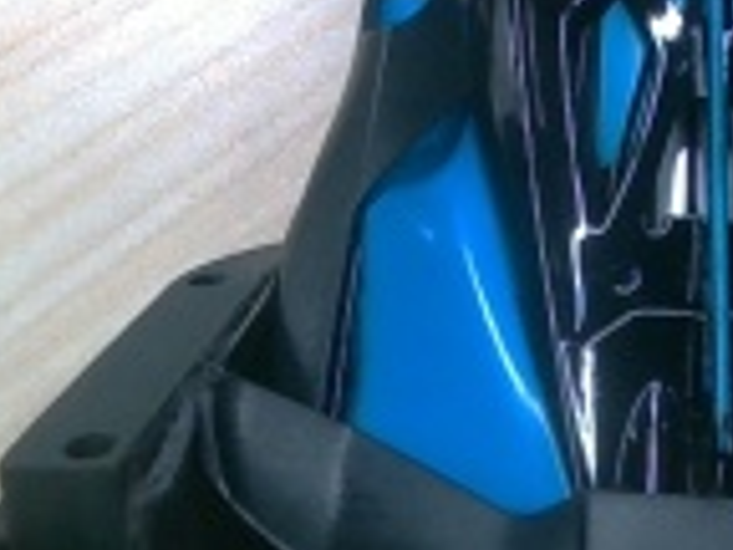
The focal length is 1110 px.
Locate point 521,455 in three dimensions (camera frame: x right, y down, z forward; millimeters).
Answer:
(10, 11, 68)

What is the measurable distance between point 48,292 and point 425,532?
7.1 cm

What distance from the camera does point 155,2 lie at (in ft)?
0.460

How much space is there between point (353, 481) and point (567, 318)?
0.059ft

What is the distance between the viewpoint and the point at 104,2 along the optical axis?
142 millimetres

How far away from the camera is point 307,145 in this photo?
12.6cm

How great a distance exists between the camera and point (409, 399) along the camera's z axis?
0.234 ft

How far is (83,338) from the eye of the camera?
0.390ft

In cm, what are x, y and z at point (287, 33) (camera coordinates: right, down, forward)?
(-0.9, -2.9, 13.5)

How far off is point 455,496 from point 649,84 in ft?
0.109

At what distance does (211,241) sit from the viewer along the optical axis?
0.122 metres

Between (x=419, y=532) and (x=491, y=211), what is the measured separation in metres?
0.025

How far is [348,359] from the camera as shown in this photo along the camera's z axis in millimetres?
73

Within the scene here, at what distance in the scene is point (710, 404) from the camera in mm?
67

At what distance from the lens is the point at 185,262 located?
4.79 inches

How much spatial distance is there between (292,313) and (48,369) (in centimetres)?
4.9

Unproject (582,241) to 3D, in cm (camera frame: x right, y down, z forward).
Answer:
(1.5, -0.2, 7.4)
